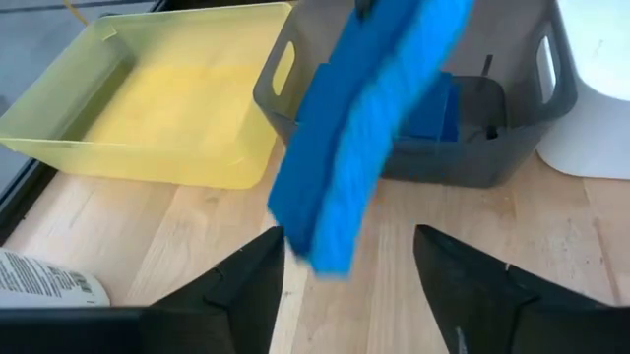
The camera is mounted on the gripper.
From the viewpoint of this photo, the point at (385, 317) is 0.205 meters away.
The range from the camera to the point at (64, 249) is 0.285 meters.
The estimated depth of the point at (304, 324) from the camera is 0.213 meters.
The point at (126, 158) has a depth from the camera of 0.270 meters.
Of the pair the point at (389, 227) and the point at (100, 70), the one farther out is the point at (100, 70).
